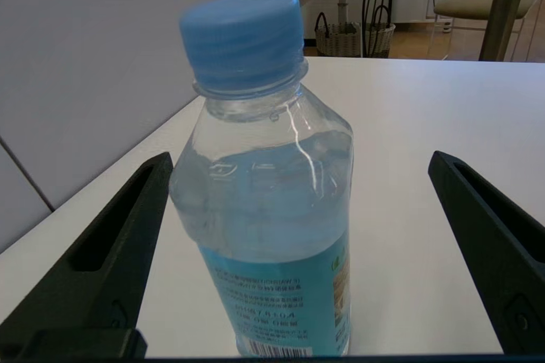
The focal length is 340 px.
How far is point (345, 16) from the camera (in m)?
1.792
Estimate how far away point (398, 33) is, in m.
2.491
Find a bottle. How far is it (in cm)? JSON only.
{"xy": [259, 182], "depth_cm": 9.6}
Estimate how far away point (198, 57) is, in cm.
8.6
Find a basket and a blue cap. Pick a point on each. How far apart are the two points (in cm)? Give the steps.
Basket: at (339, 43), depth ≈ 178.9 cm
Blue cap: at (243, 29), depth ≈ 7.9 cm
Gap across the image ≈ 74.8 cm
Depth gap = 178.9 - 7.9 = 171.0 cm
Distance = √(gap across the image² + depth gap²) = √(74.8² + 171.0²) = 186.6 cm
